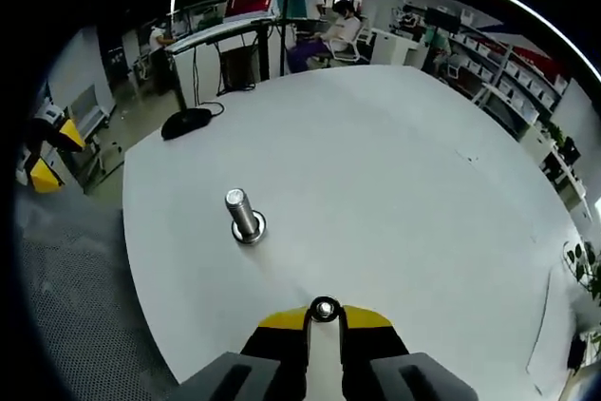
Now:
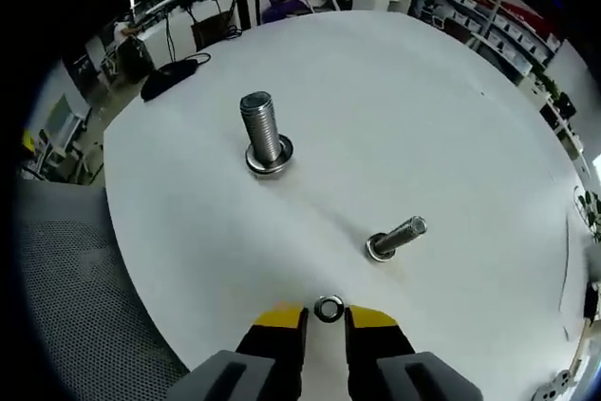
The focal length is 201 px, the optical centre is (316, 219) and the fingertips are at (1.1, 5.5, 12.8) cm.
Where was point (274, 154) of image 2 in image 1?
[252, 229]
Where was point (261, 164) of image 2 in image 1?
[242, 236]
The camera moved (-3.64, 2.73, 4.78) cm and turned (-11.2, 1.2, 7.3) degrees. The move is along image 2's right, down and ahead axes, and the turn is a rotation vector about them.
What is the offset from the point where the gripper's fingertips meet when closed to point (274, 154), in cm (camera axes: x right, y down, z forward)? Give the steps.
Match in image 1: (252, 229)
Lens distortion: too large to triangulate
Estimated depth ~ 13.3 cm
Right of the camera ~ -2.9 cm
Down from the camera ~ -4.5 cm
Offset = (right, down, depth) - fingertips = (-2.9, -4.5, 13.3) - (1.1, 5.5, 12.8) = (-4.0, -10.0, 0.5) cm
If I closed now, would that point be between the fingertips? no
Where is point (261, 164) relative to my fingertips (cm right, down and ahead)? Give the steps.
Match in image 1: (242, 236)
Lens distortion: too large to triangulate
Estimated depth ~ 13.7 cm
Right of the camera ~ -4.0 cm
Down from the camera ~ -3.9 cm
Offset = (right, down, depth) - fingertips = (-4.0, -3.9, 13.7) - (1.1, 5.5, 12.8) = (-5.1, -9.4, 0.9) cm
If I closed now, would that point be between the fingertips? no
